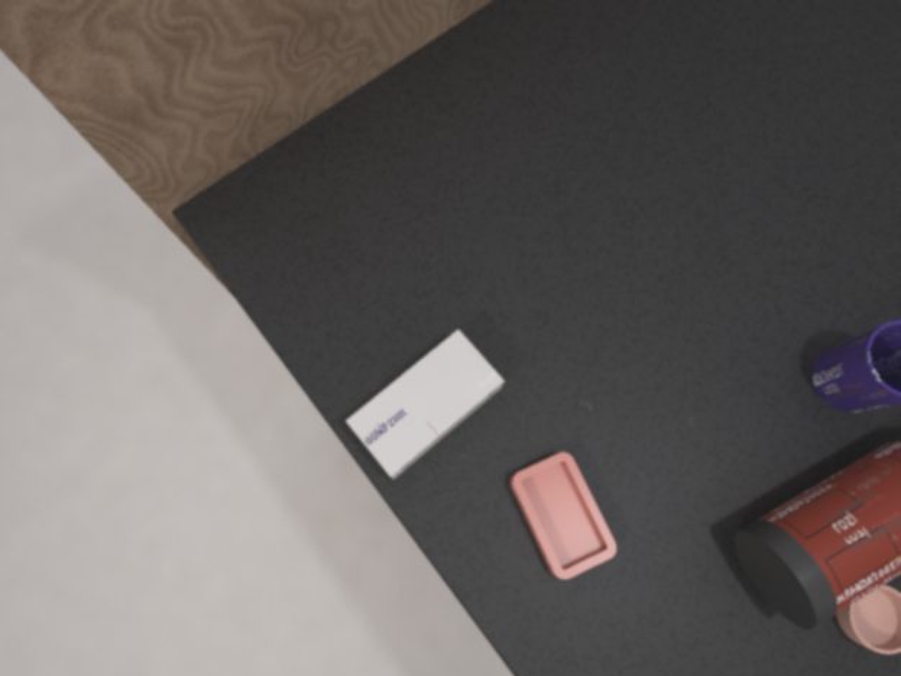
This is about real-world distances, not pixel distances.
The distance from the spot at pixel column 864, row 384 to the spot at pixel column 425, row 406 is 284 mm.
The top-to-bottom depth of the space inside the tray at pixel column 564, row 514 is 10 mm.
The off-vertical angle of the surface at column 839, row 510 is 49 deg.
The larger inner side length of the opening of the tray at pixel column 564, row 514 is 63 mm.
